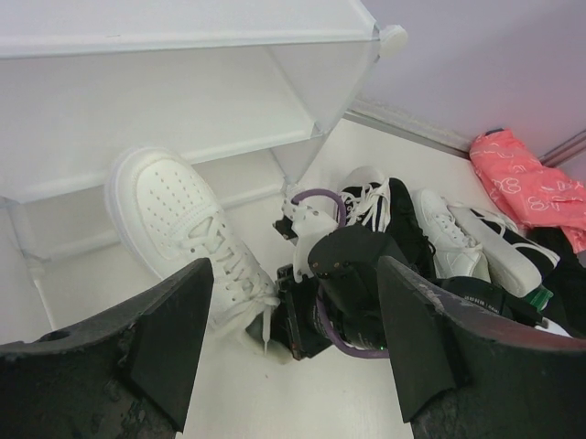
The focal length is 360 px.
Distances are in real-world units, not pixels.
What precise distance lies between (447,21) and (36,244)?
74.2 centimetres

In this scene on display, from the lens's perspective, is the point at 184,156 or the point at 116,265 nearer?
the point at 184,156

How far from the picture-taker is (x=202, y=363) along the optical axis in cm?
47.3

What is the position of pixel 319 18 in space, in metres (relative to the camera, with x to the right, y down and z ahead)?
(0.021, -0.203, 0.360)

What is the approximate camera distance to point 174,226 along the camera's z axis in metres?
0.321

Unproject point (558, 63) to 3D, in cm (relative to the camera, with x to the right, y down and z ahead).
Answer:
(51.9, -31.0, 70.4)

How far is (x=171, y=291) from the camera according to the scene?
105 mm

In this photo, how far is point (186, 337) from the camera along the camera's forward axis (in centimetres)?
11.3

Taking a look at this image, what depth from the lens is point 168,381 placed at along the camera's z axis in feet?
0.321

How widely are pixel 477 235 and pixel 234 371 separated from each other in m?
0.467

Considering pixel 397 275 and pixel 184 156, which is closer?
pixel 397 275

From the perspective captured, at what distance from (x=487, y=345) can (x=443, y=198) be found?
71.4 cm

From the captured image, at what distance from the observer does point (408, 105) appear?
81.8cm

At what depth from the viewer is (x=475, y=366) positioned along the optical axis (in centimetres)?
6.7

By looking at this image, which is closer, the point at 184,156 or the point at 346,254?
the point at 346,254

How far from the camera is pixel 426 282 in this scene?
113 mm

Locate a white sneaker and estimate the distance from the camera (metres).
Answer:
[179, 223], 0.323 metres

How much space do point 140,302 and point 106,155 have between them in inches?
13.47
